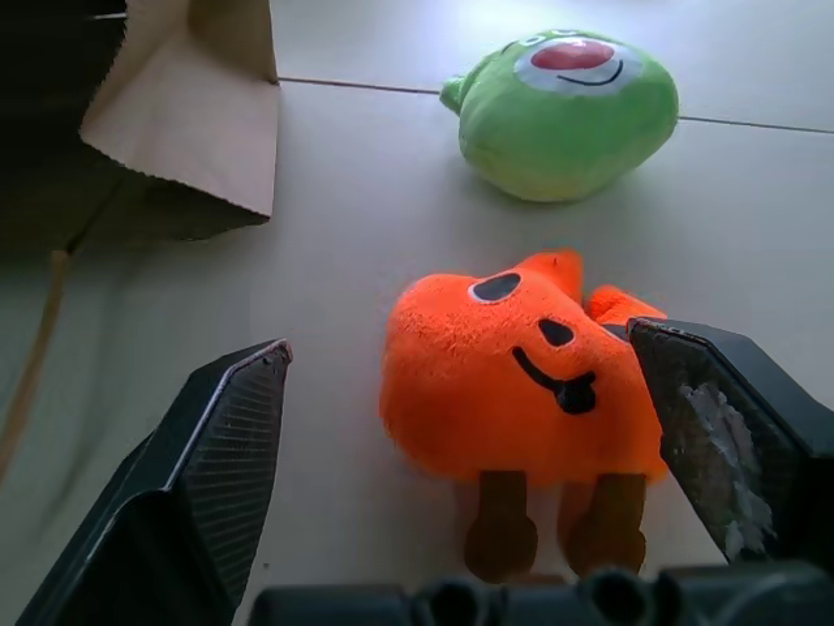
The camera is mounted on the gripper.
Tell me the width of the green plush toy at <563, 110> in the real world.
Answer:
around 3.1 inches
What's the camera's distance to the orange toy at <514, 387>?
Answer:
around 4.7 inches
Could you estimate how far the green plush toy at <563, 110> is from the camera?
Answer:
around 7.1 inches
